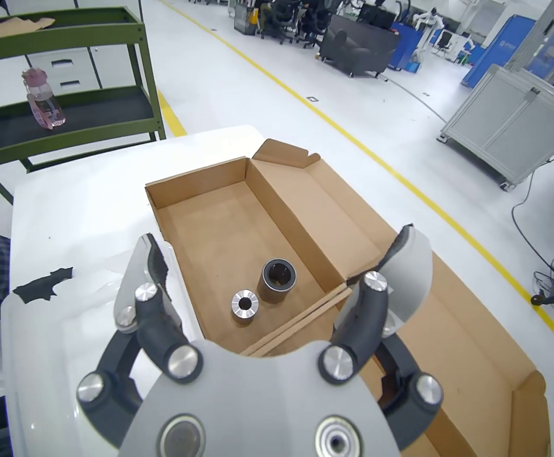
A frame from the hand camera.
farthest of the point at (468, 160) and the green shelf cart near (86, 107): the point at (468, 160)
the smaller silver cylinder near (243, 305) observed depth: 298 millimetres
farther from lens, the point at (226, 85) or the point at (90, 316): the point at (226, 85)
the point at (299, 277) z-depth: 373 millimetres
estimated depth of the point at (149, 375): 267 millimetres
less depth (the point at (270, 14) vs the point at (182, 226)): the point at (182, 226)
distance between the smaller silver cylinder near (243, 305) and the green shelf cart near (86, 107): 1160 millimetres
